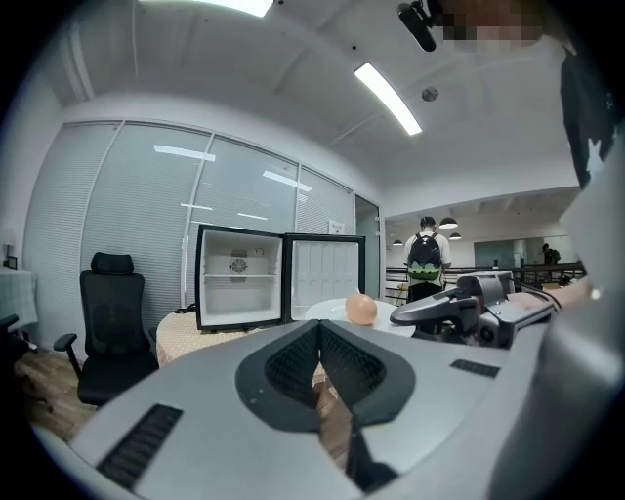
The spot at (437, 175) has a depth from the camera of 2.14 m.
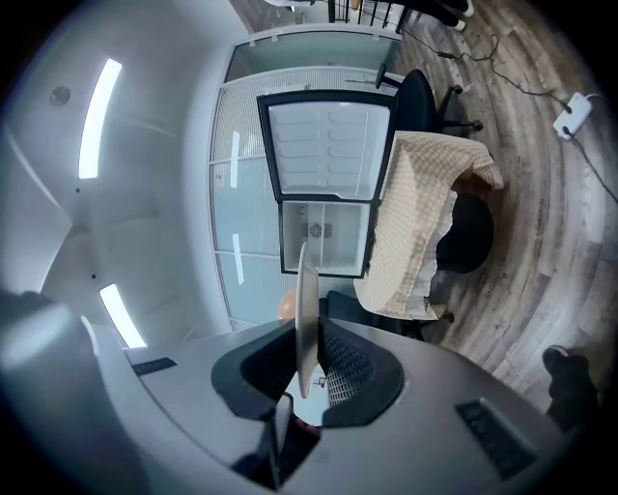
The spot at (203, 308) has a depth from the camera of 2.05 m.
